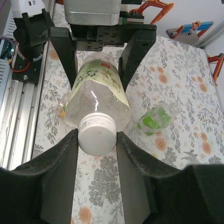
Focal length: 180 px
What depth would a depth sensor at the camera report for the white cap @ <97, 133>?
=> Approximately 14.1 centimeters
